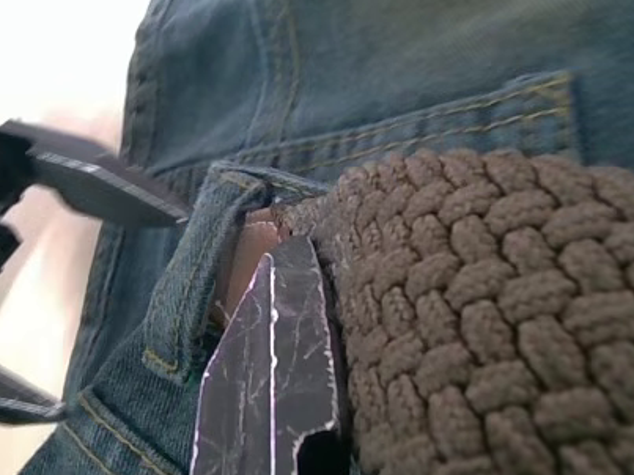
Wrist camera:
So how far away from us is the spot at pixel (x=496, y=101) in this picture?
0.140 metres

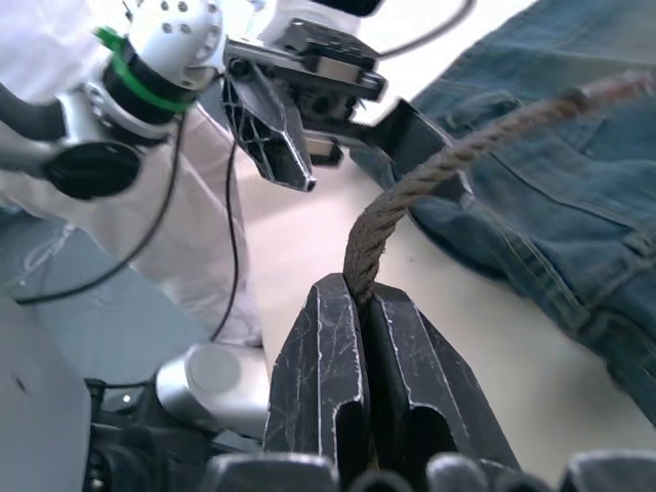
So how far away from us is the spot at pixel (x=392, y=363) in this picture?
0.064 metres

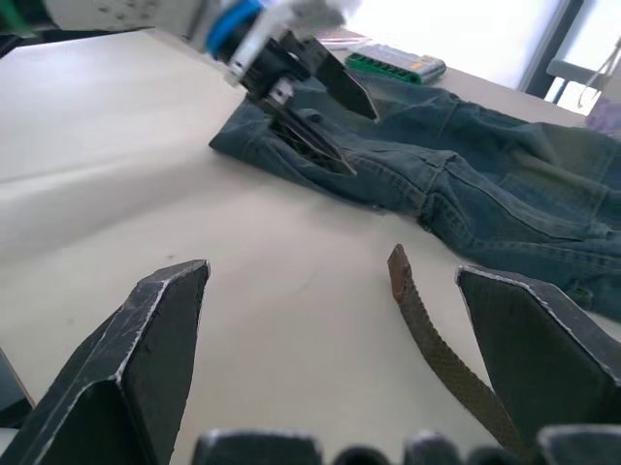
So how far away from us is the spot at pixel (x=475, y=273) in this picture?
0.093 metres

